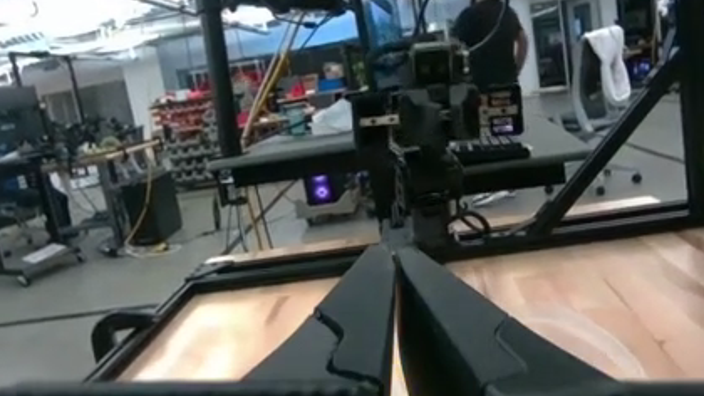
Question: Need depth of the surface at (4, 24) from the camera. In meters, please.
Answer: 4.567 meters or so.

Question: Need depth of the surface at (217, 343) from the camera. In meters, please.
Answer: 0.673 meters or so.

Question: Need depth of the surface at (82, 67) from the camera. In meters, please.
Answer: 4.801 meters or so.

